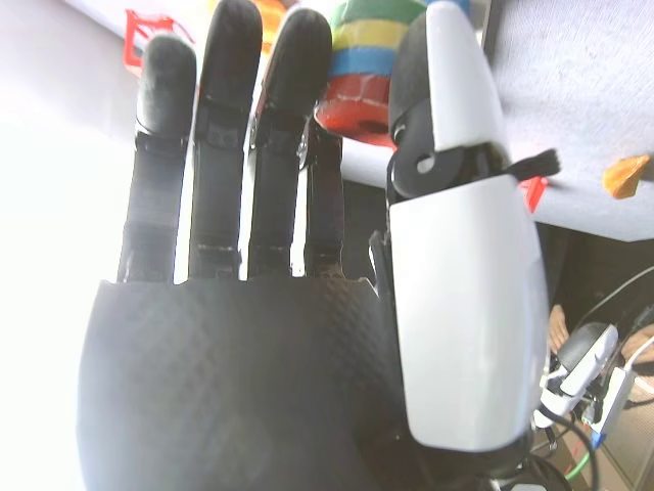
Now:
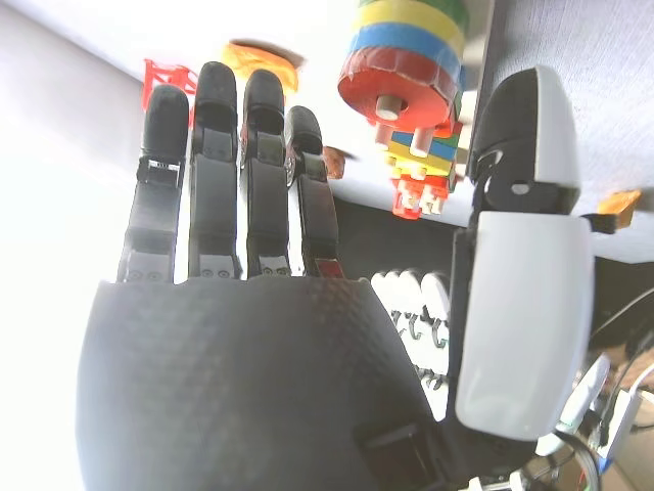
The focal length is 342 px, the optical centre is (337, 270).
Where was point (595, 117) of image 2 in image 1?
[610, 66]
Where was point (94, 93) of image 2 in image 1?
[72, 49]
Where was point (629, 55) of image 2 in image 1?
out of view
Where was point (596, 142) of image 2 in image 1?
[608, 98]
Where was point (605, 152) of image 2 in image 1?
[616, 111]
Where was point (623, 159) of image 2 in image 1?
[635, 117]
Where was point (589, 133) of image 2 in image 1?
[601, 87]
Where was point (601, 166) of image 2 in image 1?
[610, 127]
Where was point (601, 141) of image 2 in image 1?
[613, 97]
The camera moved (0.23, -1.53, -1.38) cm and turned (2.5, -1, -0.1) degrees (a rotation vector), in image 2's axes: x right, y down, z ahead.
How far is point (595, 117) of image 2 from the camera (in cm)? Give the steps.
Same point in image 1: (610, 66)
Lens distortion: too large to triangulate
Depth by eye ≈ 21.7 cm
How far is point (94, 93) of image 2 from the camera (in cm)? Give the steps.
Same point in image 1: (72, 49)
Lens distortion: too large to triangulate
Depth by eye ≈ 32.8 cm
